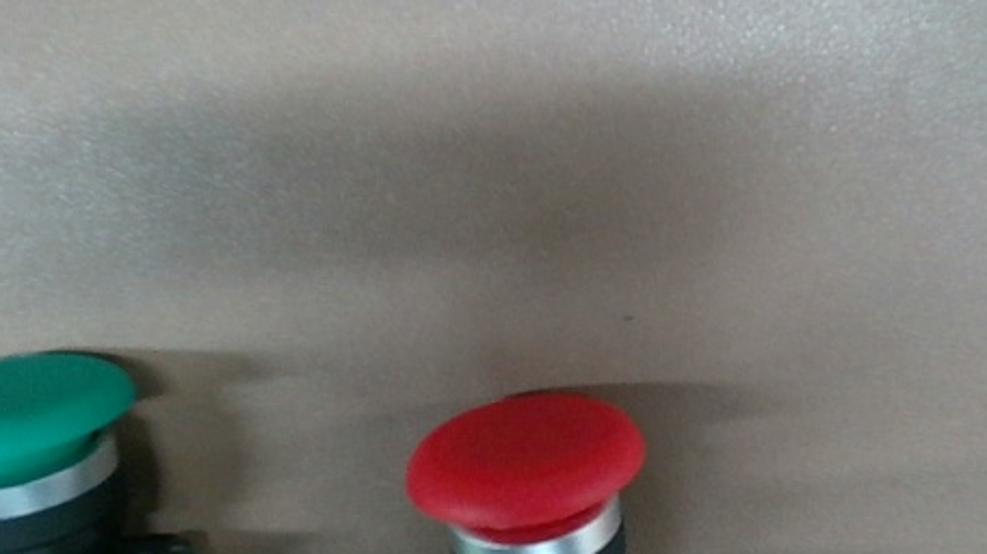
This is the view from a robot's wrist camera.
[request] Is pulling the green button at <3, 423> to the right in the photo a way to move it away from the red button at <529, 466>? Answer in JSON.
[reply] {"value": "no"}
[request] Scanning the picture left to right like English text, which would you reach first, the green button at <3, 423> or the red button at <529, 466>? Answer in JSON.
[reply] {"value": "the green button"}
